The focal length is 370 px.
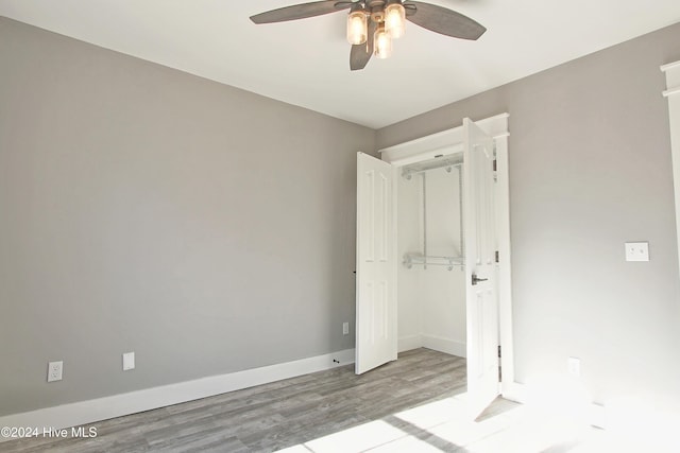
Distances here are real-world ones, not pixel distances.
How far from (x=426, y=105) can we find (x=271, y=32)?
1.75 metres

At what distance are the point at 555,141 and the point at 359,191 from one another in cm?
167

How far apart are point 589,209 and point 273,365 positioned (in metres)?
2.78

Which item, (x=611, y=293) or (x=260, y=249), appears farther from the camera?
(x=260, y=249)

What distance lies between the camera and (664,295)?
2.24m

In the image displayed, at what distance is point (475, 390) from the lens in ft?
8.31

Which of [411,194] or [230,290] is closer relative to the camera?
[230,290]

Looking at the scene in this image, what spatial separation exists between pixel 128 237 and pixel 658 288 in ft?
11.4

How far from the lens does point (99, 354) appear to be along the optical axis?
249cm

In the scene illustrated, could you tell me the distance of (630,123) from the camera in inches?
95.0

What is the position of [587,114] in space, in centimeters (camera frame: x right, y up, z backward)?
(174, 79, -261)

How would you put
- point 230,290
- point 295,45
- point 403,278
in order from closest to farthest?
point 295,45
point 230,290
point 403,278

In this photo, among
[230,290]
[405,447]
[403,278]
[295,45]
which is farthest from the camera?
[403,278]

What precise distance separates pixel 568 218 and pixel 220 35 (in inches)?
107

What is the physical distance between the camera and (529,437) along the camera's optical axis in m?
2.30

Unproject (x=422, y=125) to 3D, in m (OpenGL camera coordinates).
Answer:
(0.84, 1.03, -3.79)

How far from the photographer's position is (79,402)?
2.41 meters

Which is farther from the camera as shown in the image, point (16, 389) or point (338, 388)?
point (338, 388)

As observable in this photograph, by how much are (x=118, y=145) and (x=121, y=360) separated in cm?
150

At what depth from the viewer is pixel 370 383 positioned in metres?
3.26

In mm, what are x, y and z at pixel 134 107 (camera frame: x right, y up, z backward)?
(-1505, 871, -2723)

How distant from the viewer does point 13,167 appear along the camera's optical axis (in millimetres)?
2287

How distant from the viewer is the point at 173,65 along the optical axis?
2.86 metres
